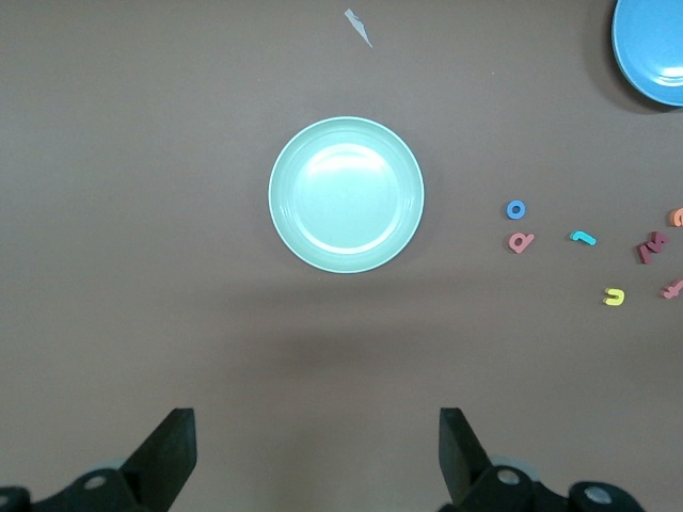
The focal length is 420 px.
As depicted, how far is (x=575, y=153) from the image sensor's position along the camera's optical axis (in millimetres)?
548

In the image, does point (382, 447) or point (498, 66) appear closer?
point (498, 66)

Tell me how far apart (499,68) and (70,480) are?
83.9 centimetres

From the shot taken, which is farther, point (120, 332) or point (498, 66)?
point (120, 332)

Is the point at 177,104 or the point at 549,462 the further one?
the point at 549,462

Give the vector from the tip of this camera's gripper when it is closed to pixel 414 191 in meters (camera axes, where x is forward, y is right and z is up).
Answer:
(0.368, 0.100, 0.151)

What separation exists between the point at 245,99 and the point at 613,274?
55.4 centimetres

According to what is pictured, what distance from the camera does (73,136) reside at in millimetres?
535

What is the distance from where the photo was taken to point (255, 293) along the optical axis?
1.870 ft

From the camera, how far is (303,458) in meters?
0.608

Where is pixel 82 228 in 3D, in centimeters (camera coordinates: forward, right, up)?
(55.4, -35.4, 4.3)

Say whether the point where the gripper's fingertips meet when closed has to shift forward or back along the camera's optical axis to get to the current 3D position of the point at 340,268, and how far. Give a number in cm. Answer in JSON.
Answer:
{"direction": "forward", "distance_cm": 38.0}

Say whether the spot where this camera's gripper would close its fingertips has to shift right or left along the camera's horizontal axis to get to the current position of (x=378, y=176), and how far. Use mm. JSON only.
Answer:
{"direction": "right", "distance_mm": 54}

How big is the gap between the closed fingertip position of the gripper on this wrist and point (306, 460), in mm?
504

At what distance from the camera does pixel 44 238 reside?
555 mm

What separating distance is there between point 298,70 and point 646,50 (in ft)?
1.463

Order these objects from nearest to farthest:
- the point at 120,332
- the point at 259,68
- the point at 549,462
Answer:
the point at 259,68, the point at 120,332, the point at 549,462

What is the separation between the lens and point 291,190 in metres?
0.539

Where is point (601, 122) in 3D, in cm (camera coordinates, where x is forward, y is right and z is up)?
(54.3, 34.0, 18.4)

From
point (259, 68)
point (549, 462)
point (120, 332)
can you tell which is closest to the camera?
point (259, 68)

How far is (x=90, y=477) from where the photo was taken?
104 millimetres

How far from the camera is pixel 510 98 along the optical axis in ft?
1.761

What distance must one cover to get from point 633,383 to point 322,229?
50.4cm

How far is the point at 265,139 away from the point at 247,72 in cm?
8.6

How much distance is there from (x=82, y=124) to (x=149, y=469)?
559 millimetres

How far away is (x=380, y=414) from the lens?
1.966 ft

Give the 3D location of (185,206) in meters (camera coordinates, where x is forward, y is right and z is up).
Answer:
(0.551, -0.213, 0.073)
